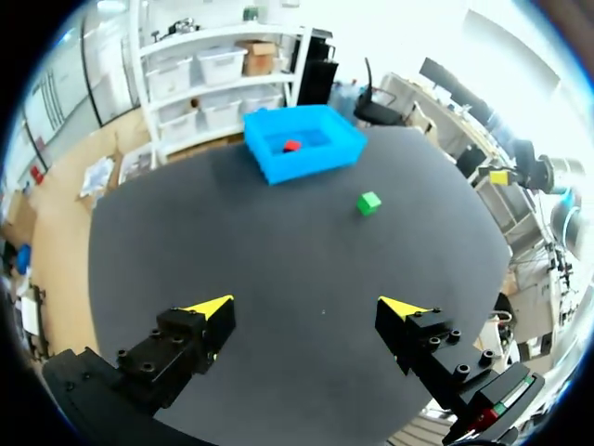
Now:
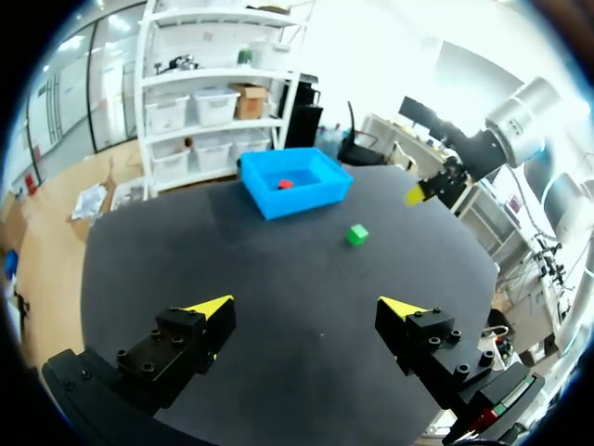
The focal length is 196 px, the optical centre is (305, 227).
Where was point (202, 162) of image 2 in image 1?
[211, 121]
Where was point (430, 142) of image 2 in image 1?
[451, 107]
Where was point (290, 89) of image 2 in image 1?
[302, 44]
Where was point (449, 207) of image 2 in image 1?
[466, 177]
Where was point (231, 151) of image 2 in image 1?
[241, 108]
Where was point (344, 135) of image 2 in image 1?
[361, 91]
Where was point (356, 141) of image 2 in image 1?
[374, 98]
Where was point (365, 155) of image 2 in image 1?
[382, 114]
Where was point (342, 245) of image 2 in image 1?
[351, 215]
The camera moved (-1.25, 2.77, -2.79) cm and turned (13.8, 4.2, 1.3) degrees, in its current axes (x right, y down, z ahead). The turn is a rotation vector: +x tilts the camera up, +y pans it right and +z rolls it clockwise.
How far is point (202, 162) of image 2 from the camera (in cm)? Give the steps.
Same point in image 1: (211, 121)
Lens distortion: too large to triangulate
Depth ≈ 130.5 cm
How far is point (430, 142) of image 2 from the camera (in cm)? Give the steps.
Same point in image 1: (451, 107)
Lens distortion: too large to triangulate
Depth ≈ 196.9 cm
